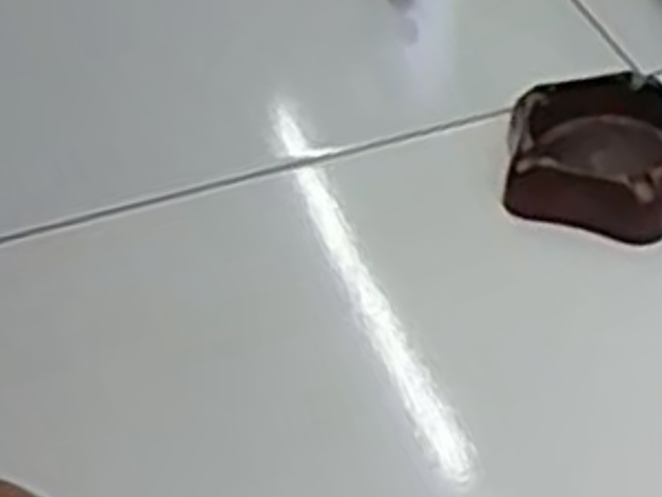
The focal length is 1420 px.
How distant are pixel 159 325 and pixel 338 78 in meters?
0.609

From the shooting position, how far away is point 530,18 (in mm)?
1079

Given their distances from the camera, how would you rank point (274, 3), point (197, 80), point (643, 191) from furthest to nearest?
1. point (197, 80)
2. point (274, 3)
3. point (643, 191)

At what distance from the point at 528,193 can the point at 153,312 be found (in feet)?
0.670

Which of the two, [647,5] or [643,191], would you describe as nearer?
[643,191]

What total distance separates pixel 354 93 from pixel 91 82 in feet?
0.949

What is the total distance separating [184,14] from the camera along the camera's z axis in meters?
1.317

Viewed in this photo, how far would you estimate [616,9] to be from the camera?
1.045 m

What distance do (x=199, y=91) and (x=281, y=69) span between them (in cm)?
11.2

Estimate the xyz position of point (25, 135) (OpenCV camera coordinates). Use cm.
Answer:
(-32.2, -11.8, 150.8)

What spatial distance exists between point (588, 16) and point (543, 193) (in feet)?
1.447

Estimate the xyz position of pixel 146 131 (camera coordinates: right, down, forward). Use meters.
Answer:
(-0.191, -0.121, 1.477)

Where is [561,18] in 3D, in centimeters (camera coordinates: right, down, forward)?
(17.4, -17.3, 106.8)

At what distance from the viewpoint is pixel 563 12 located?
106.1 centimetres

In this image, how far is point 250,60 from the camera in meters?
1.328

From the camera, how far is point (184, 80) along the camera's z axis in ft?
4.554

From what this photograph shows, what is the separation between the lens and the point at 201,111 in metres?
1.421

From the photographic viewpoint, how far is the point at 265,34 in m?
1.288

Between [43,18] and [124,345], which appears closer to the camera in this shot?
[124,345]

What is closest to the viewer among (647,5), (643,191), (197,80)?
(643,191)

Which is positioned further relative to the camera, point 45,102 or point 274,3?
point 45,102

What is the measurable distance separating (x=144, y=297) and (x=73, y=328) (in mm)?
40

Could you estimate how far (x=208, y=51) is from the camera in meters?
1.349
